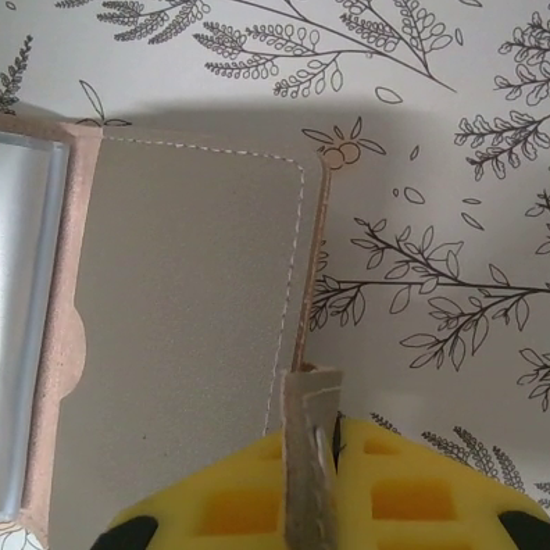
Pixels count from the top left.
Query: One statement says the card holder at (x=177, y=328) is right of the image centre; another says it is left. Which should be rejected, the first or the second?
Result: the first
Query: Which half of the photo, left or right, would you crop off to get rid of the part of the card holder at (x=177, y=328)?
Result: left
